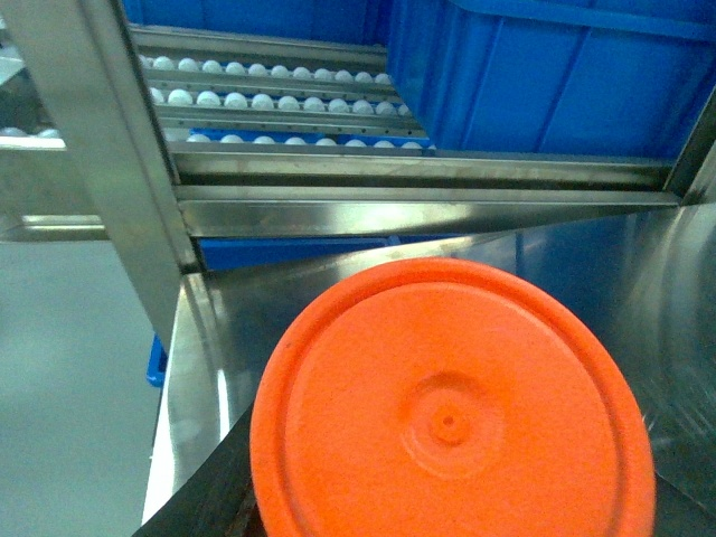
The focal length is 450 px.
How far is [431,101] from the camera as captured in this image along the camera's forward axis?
1.655 ft

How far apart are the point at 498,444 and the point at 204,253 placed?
416 mm

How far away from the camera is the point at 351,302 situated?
66 millimetres

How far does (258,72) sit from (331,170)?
0.359 meters

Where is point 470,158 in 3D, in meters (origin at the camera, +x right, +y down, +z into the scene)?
(0.114, -0.133, 0.492)

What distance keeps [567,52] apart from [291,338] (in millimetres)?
535

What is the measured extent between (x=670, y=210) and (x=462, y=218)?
10.68 inches

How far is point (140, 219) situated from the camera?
380 mm

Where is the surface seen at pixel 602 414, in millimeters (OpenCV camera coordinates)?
(33, 19, 63)

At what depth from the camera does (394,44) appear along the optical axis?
634mm

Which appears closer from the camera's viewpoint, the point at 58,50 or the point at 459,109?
the point at 58,50

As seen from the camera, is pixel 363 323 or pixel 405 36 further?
pixel 405 36

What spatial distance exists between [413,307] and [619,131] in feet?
1.983

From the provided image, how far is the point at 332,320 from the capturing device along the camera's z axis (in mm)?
65

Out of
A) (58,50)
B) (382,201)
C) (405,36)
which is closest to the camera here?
(58,50)

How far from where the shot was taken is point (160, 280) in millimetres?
422

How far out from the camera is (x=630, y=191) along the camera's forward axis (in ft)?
1.816

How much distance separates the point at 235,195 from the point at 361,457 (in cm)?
41.1

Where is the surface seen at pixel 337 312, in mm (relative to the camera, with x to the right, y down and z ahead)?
(-4, 5, 65)

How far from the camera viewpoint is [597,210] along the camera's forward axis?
532 millimetres

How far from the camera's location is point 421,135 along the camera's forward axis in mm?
582

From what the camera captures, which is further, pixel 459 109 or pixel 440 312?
pixel 459 109

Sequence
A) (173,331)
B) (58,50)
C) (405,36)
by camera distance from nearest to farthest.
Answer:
1. (58,50)
2. (173,331)
3. (405,36)
